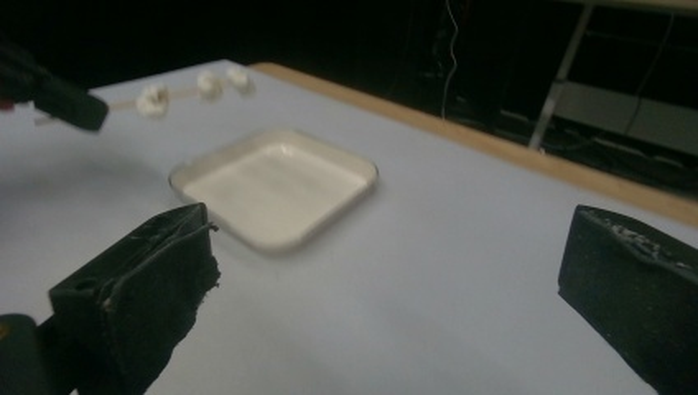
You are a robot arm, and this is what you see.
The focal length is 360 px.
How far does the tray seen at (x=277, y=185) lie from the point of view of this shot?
13.4 inches
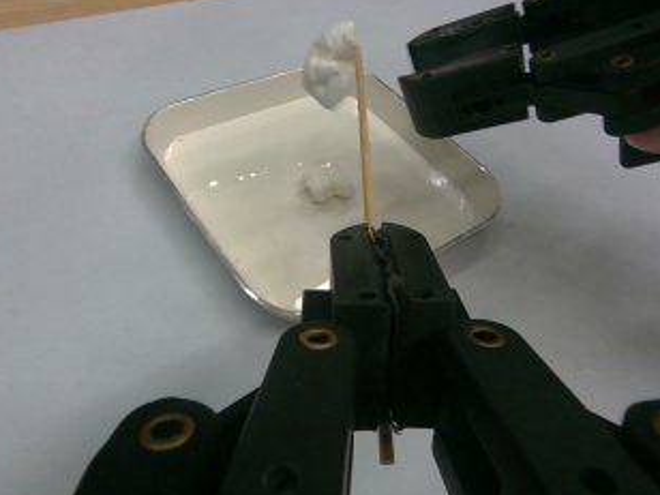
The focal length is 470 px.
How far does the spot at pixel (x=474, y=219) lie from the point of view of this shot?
9.9 inches
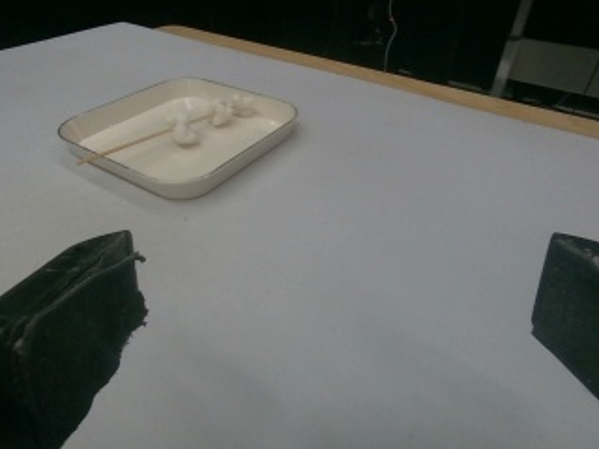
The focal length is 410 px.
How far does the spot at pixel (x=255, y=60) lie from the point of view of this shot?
19.8 inches
